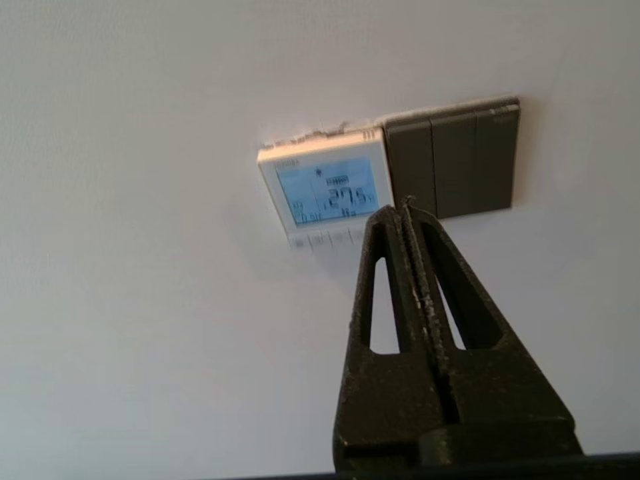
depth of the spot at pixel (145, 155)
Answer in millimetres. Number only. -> 309
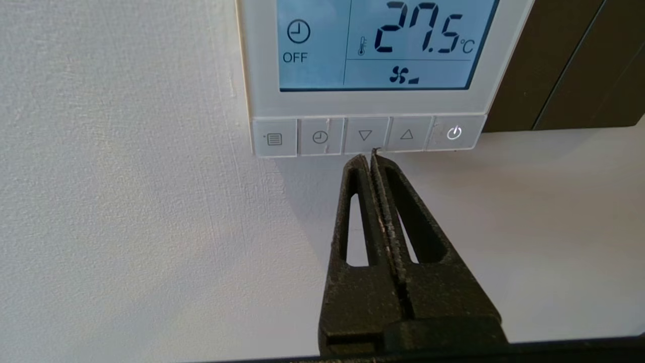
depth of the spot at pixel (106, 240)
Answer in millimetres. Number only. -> 153
